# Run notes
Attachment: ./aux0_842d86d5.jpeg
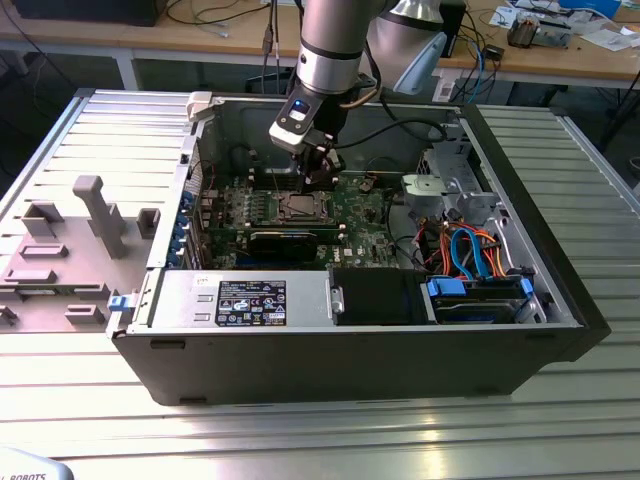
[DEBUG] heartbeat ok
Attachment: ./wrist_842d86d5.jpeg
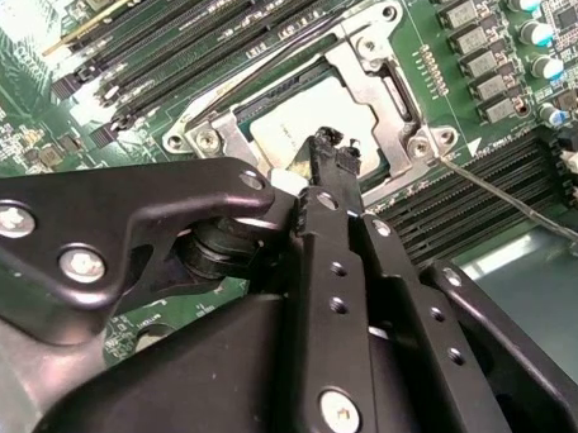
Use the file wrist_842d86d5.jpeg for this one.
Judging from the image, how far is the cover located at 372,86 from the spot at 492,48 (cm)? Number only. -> 4.8
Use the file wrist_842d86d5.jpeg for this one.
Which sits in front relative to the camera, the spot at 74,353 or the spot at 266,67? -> spot at 74,353
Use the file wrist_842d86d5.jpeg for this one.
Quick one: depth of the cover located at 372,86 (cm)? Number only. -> 18.4
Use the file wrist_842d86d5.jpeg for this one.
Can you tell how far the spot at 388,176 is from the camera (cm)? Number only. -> 20.6
